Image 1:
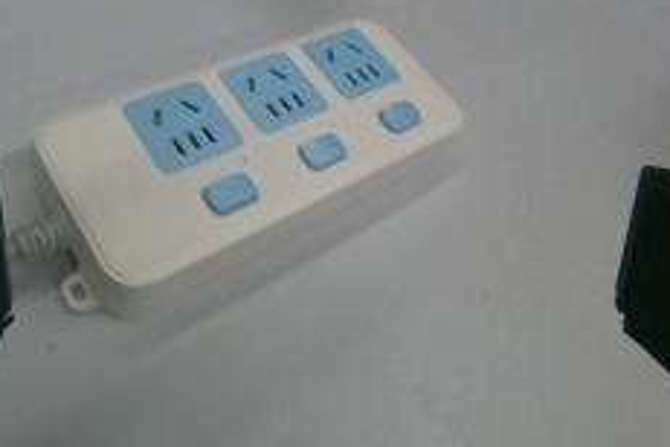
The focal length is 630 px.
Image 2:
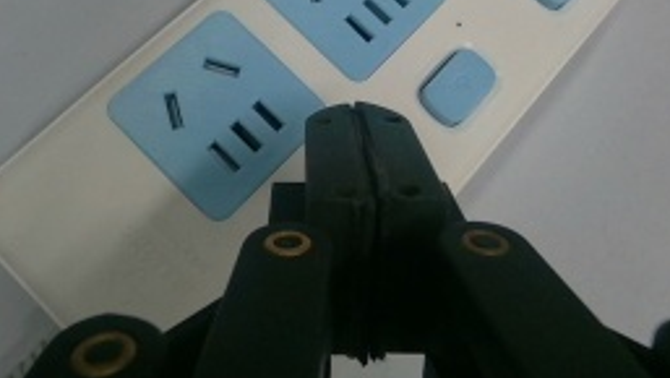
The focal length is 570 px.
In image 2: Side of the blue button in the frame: right.
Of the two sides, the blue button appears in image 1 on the left.
